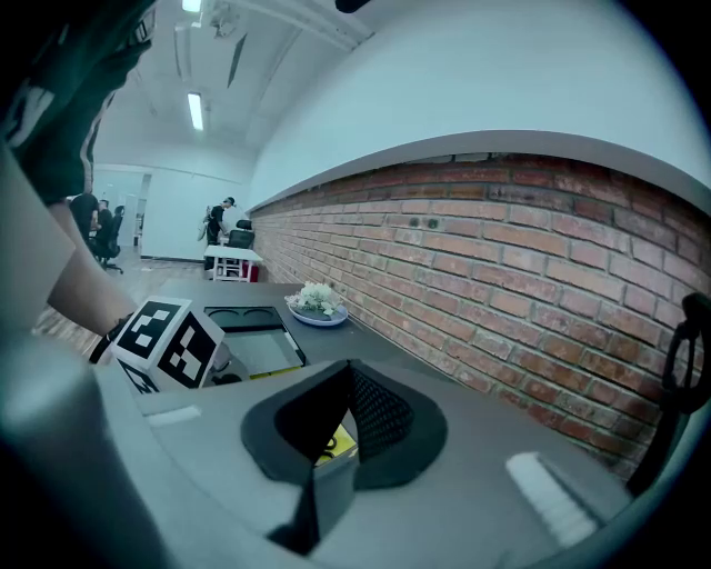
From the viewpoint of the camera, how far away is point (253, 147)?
317.3cm

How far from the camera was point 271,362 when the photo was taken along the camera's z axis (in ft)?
0.955

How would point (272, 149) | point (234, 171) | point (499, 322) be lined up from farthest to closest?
point (234, 171)
point (272, 149)
point (499, 322)

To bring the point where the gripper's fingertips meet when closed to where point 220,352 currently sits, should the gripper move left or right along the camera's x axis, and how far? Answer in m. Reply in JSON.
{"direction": "left", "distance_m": 0.127}

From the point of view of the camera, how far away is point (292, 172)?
115.6 cm

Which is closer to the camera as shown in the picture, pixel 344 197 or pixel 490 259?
pixel 490 259

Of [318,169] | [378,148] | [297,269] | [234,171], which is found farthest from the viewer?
[234,171]

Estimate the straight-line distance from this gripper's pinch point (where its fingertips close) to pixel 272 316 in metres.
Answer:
0.406

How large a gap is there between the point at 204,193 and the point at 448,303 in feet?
16.451

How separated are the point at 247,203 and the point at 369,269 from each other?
3.898 m

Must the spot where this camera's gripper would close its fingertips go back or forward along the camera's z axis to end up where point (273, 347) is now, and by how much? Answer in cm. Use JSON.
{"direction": "forward", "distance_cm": 23.2}

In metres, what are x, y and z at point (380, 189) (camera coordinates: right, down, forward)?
(0.123, -0.405, 0.686)

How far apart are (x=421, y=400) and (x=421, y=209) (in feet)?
2.016

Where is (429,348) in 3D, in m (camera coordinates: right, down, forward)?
(0.253, 0.222, 0.506)

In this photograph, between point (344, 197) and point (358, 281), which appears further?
point (344, 197)

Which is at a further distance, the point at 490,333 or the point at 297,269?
the point at 297,269

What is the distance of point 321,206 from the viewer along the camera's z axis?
1.050 metres

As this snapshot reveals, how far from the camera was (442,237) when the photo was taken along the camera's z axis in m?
0.493

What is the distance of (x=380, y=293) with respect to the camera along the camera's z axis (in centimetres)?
67.0

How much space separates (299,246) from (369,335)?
3.048ft

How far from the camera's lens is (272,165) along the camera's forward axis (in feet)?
5.851

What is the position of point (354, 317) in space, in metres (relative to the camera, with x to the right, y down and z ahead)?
(0.011, 0.168, 0.772)

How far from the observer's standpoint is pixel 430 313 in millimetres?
514

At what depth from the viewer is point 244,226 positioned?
2.790m

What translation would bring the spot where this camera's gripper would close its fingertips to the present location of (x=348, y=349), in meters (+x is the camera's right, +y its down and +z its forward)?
(-0.007, 0.163, 0.404)

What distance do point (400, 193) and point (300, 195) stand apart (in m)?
1.040

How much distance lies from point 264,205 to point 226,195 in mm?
2145
